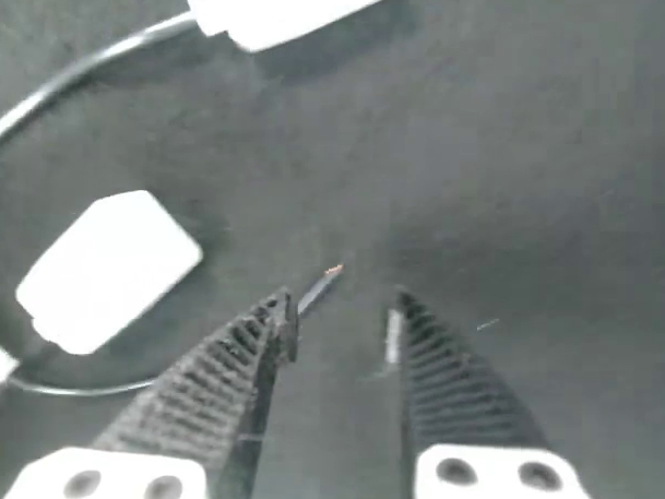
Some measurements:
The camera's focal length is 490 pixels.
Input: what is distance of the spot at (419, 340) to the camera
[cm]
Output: Roughly 10.9 cm from the viewpoint.
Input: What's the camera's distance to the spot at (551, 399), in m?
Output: About 0.169 m from the camera.
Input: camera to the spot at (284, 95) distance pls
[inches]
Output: Roughly 6.0 in.
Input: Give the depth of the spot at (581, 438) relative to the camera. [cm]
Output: Roughly 17.1 cm from the viewpoint.
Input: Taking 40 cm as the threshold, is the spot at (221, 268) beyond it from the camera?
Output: No.
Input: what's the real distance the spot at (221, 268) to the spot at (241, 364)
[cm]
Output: It's about 6.8 cm.
